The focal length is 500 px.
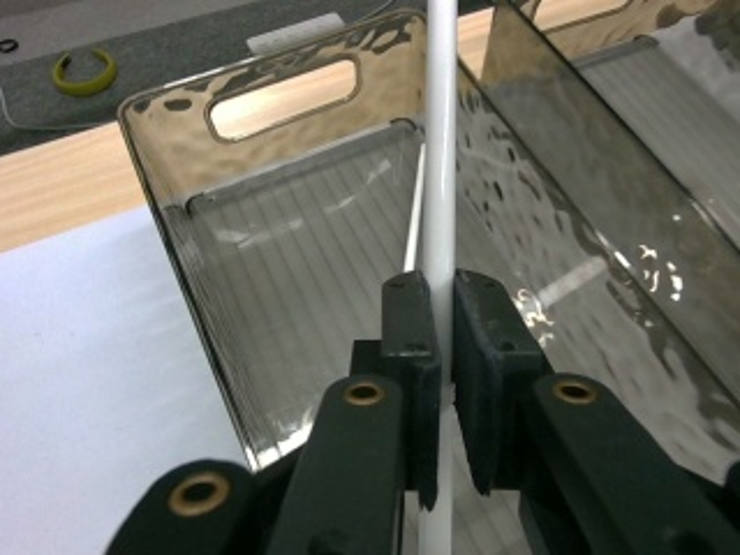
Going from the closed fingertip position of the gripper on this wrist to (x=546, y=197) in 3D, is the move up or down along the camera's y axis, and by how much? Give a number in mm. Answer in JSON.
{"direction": "up", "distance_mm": 42}

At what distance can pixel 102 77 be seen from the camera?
1211mm

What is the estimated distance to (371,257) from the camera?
27.4 cm

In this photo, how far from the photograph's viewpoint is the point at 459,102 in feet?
0.84

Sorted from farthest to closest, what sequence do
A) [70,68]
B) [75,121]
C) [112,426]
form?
[70,68] > [75,121] > [112,426]

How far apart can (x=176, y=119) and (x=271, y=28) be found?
1.24 meters

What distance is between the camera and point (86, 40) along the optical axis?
130.8cm

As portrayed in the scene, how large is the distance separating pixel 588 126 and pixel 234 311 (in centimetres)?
20.1

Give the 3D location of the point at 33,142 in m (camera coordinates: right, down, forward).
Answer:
(-0.755, -0.304, 1.156)

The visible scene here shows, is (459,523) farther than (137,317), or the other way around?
(137,317)

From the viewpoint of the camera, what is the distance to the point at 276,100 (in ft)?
1.08

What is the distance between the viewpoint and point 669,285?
229 millimetres

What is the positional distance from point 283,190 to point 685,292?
0.711ft

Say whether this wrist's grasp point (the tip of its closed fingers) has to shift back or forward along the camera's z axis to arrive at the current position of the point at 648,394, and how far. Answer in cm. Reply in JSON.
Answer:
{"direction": "forward", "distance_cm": 9.0}

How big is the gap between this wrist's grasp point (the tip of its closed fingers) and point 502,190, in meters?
0.15

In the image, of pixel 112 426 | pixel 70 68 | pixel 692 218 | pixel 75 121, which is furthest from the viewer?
pixel 70 68

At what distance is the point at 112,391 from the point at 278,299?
0.292 feet

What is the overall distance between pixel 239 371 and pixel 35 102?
1310mm

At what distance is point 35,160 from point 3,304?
119 millimetres

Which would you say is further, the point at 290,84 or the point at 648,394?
the point at 290,84

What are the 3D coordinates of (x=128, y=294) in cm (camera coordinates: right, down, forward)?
(-12.6, 0.9, 26.8)

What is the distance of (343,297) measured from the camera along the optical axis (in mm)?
264

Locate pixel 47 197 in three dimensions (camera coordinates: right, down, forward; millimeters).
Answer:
(-202, -50, 322)

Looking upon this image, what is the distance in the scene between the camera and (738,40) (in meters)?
0.30

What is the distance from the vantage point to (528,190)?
0.23m

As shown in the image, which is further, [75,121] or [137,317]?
[75,121]

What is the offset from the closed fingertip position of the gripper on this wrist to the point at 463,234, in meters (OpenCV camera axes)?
(0.036, -0.030, 0.167)
